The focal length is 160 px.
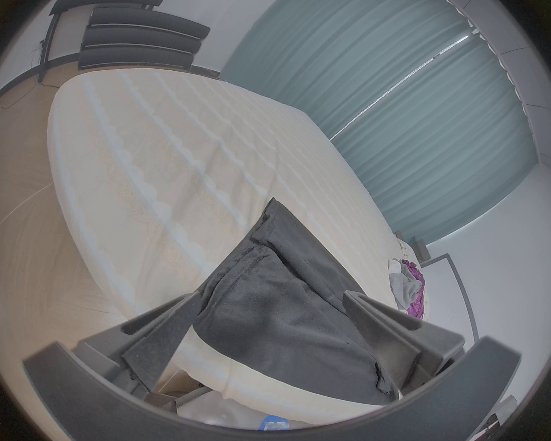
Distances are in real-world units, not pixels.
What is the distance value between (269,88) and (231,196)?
1.921m

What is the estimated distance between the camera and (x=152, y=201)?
0.450 feet

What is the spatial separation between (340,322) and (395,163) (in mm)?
1687

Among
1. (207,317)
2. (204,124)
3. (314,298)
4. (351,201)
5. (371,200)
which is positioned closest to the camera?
(207,317)

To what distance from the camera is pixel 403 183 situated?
1321mm

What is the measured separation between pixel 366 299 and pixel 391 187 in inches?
71.29

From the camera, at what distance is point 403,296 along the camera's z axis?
50.1cm

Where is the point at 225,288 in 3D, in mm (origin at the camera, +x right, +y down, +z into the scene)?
(-48, 65, 138)

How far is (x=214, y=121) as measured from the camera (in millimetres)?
273

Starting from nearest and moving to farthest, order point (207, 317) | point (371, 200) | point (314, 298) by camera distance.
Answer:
point (207, 317) → point (314, 298) → point (371, 200)

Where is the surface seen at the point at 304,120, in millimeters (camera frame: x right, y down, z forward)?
(217, -728, 1006)

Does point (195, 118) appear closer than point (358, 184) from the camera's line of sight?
Yes

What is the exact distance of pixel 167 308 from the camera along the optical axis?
2.52 inches

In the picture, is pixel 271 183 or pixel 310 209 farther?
pixel 310 209

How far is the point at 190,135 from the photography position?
0.703 feet

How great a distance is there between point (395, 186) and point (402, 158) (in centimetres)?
29.8

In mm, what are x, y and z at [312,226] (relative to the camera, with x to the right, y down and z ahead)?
(78, 13, 322)

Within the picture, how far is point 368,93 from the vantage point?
107.9cm

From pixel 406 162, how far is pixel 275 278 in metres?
1.784

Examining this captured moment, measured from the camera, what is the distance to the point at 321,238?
32.6cm

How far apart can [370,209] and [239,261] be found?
1.040 metres

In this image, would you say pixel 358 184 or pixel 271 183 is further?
pixel 358 184

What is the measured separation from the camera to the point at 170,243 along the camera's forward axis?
0.442 ft
